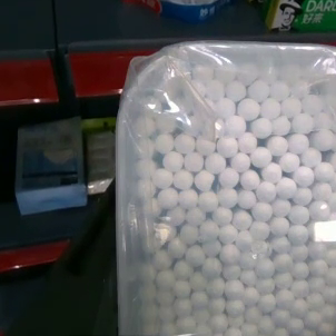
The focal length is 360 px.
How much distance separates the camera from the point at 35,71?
0.347m

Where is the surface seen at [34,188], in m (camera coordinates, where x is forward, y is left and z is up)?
(0.692, 0.238, -0.038)

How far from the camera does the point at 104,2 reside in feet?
1.283

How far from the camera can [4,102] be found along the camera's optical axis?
0.352m

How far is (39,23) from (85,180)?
0.386 meters

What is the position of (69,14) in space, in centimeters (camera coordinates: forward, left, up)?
(37.8, 9.5, 15.1)

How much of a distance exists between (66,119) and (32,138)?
74 mm

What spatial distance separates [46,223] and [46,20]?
43.1 centimetres

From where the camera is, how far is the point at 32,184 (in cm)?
69.7

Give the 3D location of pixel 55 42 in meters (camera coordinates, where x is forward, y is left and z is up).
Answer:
(0.356, 0.101, 0.115)

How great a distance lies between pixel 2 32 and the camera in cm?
35.7

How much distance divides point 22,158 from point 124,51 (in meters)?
0.445

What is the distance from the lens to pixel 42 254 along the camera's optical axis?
0.705m

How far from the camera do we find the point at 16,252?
0.693m

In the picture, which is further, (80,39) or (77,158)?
(77,158)

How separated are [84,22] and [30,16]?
0.051 metres

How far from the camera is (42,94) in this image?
354 mm

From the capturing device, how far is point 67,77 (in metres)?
0.358

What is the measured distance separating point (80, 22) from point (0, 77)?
91mm
